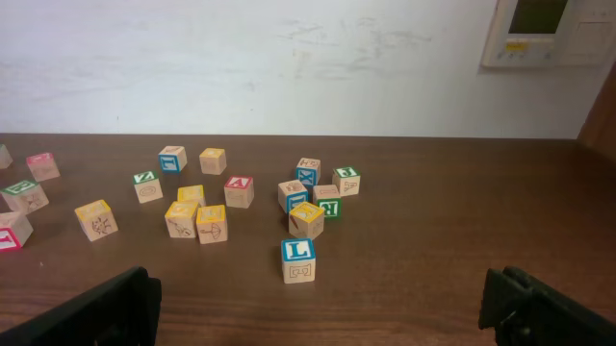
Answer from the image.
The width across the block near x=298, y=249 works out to 3.1 centimetres.
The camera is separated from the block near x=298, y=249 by 30.5 centimetres.
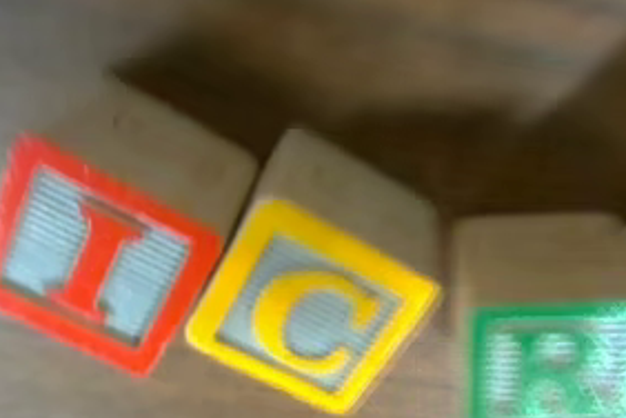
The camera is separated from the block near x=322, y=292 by 10.7 centimetres.
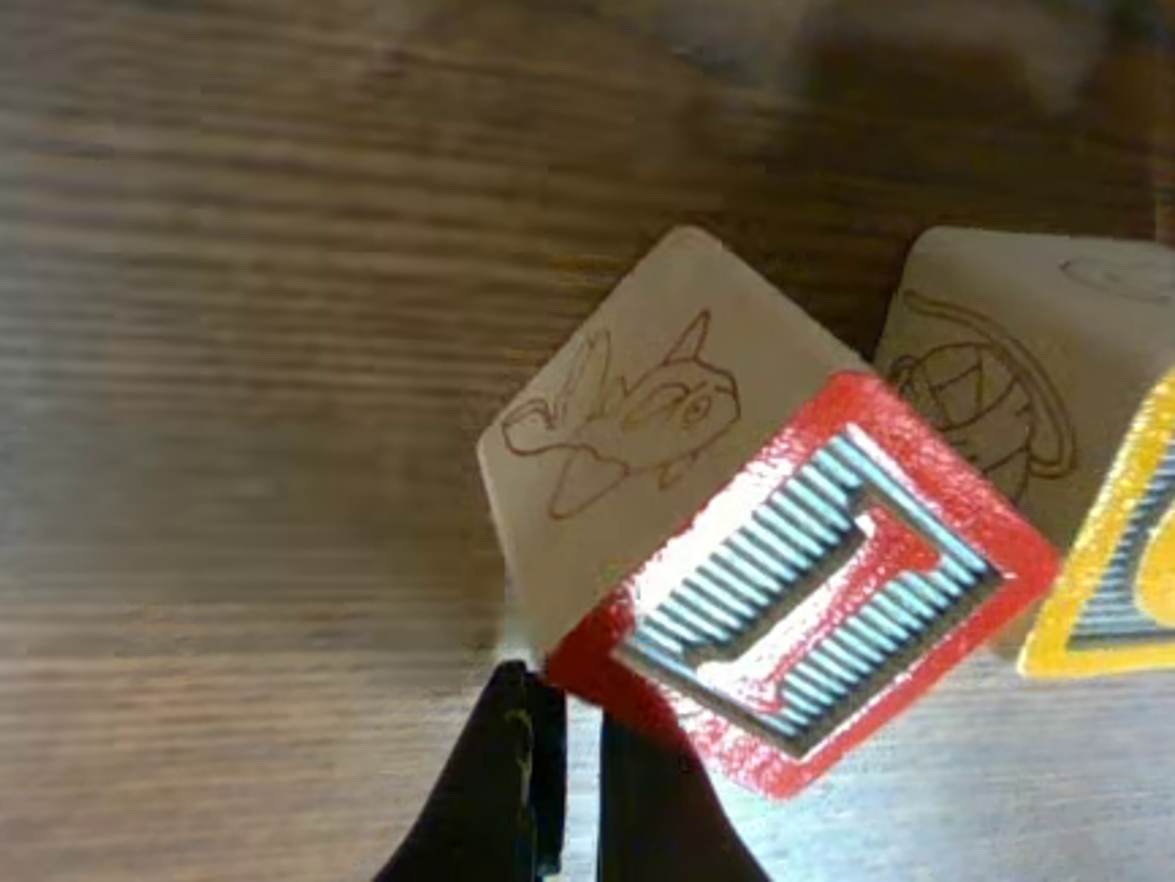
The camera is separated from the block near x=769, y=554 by 6.3 centimetres.
